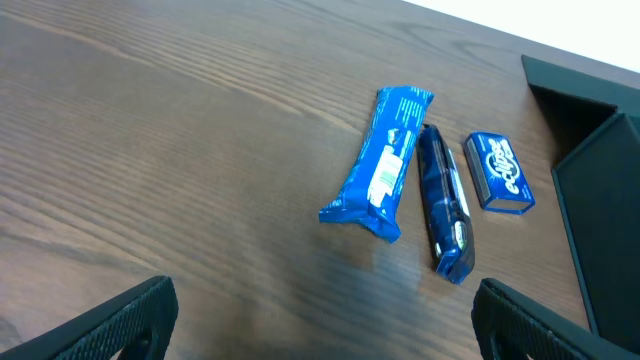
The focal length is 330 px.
- In a 1x2 grid whose cells are indexed by increasing x, which cell contains the small blue Eclipse box at 505,195, column 1 or column 0?
- column 1
- The small blue Eclipse box at 505,195 would linger in the frame longest under a pan in which direction, left or right?
- right
